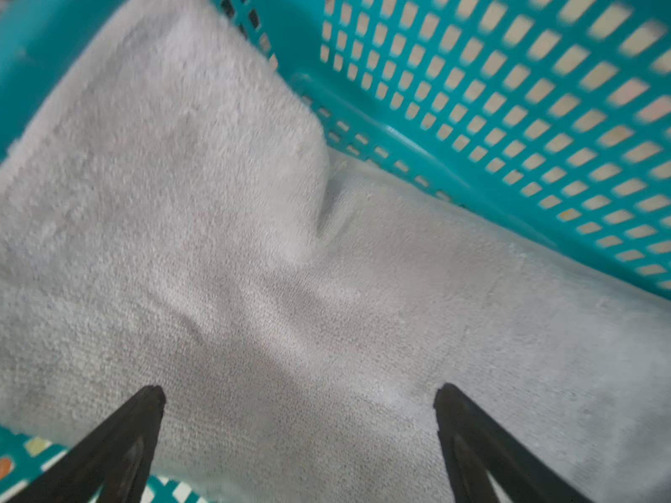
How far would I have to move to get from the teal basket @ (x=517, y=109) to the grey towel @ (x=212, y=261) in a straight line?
Taking depth into account, the teal basket @ (x=517, y=109) and the grey towel @ (x=212, y=261) are 154 millimeters apart.
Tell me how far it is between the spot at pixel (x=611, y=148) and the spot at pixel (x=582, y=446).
The distance of the spot at pixel (x=611, y=148) from the spot at pixel (x=582, y=446) is about 126 millimeters.
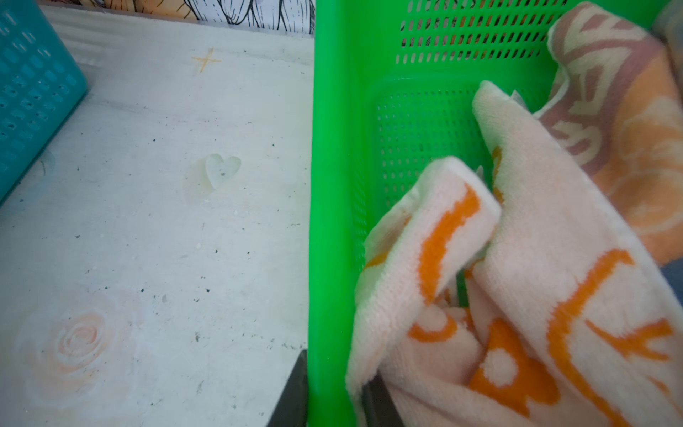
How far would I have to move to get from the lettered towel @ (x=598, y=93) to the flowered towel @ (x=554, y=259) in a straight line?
Taking depth into account, the lettered towel @ (x=598, y=93) and the flowered towel @ (x=554, y=259) are 123 millimeters apart.
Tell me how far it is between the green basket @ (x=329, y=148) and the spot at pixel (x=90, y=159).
The distance of the green basket @ (x=329, y=148) from the spot at pixel (x=90, y=159) is about 261 millimeters.
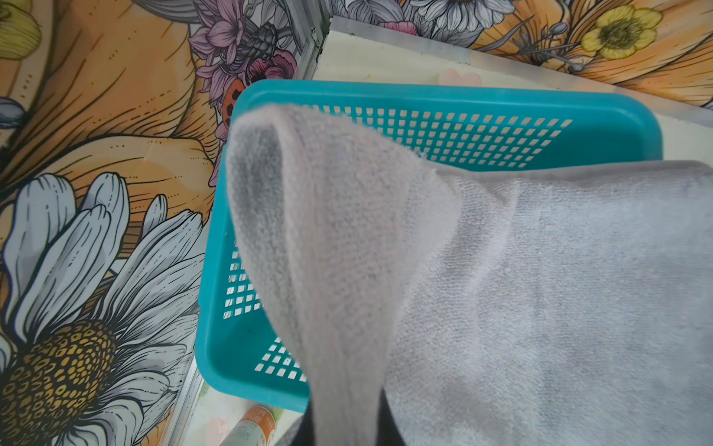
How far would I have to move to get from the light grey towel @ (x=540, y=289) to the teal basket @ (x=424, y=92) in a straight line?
Taking depth into account, the light grey towel @ (x=540, y=289) and the teal basket @ (x=424, y=92) are 165 millimeters apart.
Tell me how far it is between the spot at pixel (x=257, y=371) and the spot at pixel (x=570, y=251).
The distance of the spot at pixel (x=257, y=371) from the spot at pixel (x=570, y=251) is about 259 millimeters.
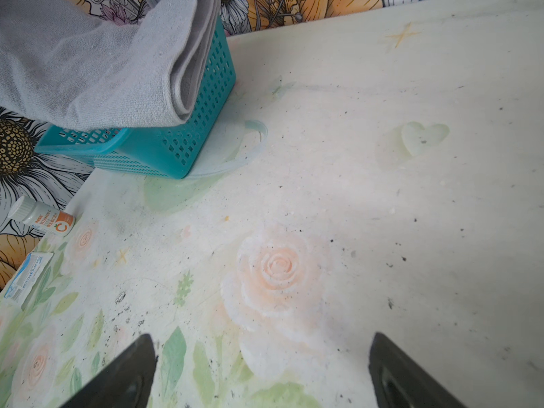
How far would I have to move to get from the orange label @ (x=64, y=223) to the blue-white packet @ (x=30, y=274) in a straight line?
Taking depth into account, the orange label @ (x=64, y=223) and the blue-white packet @ (x=30, y=274) are 113 millimeters apart.
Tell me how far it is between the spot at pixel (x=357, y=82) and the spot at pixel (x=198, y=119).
The distance of the spot at pixel (x=357, y=82) from the spot at pixel (x=198, y=119) is about 206 millimeters.
